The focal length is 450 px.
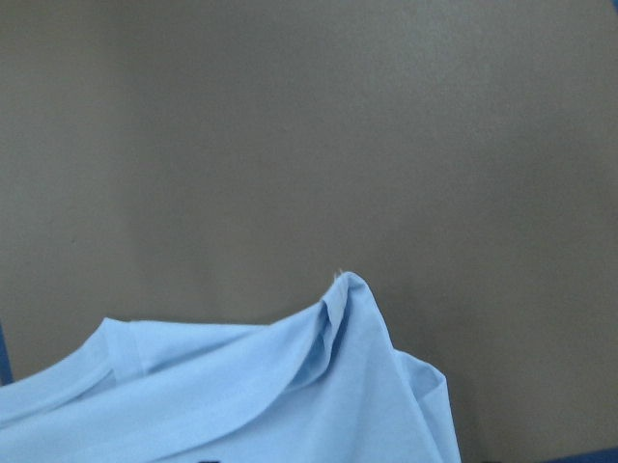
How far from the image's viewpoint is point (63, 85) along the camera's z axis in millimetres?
289

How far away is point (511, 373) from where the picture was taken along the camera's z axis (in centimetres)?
21.1

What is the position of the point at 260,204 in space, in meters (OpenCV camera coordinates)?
(-0.028, -0.015, 0.249)

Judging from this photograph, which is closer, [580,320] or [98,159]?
[580,320]

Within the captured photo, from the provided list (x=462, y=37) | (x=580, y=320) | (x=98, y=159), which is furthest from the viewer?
(x=98, y=159)

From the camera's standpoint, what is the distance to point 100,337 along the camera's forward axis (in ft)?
0.869

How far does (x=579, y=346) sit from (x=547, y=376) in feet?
0.065

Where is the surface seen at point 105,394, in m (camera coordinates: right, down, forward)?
(-0.118, 0.095, 0.257)

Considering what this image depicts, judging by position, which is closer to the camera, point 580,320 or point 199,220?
point 580,320

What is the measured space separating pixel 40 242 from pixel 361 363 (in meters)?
0.217

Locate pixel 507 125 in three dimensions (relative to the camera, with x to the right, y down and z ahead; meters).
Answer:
(0.097, -0.051, 0.219)

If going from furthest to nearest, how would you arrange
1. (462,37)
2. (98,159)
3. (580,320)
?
(98,159) > (462,37) > (580,320)

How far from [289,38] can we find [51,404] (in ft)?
0.845

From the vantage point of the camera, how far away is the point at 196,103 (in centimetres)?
26.3

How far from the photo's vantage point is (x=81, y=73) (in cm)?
28.6

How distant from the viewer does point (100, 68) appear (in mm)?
282

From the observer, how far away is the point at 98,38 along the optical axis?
284mm

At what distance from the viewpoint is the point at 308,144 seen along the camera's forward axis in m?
0.244

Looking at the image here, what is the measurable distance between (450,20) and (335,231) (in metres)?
0.124

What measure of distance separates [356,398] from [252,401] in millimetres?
54

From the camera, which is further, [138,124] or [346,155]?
[138,124]

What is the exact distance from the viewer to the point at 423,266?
0.737ft

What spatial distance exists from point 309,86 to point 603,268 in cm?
17.1
